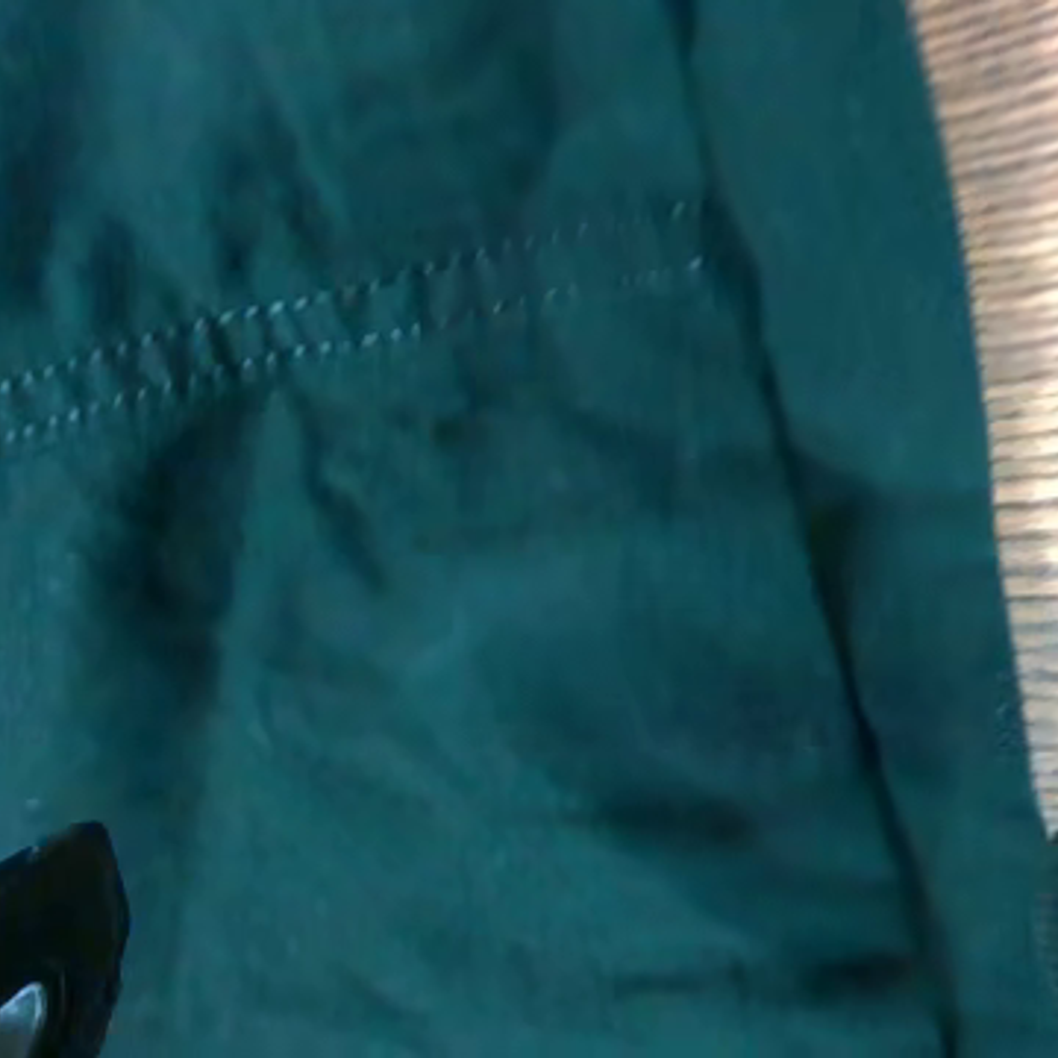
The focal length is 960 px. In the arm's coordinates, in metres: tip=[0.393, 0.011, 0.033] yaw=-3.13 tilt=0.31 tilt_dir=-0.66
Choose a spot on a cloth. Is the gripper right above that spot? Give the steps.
Cloth: at (348, 589)
Where the gripper would land: (687, 681)
Gap right in the image ≈ -0.058 m
Gap up in the image ≈ 0.008 m
Image right, in the arm's axes = (cos(yaw), sin(yaw)) = (cos(-3.13), sin(-3.13)) = (-1.000, -0.012)
Image up, in the arm's axes = (-sin(yaw), cos(yaw)) = (0.012, -1.000)
Move = gap right · image right + gap up · image up = -0.058 · (-1.000, -0.012) + 0.008 · (0.012, -1.000) = (0.058, -0.007) m
Target = tip + move = (0.393, 0.011) + (0.058, -0.007) = (0.451, 0.004) m
Length of the move = √(0.058² + (-0.007)²) = 0.058 m
Lined up (within 0.02 m)? 0.058 ≥ 0.02, so no
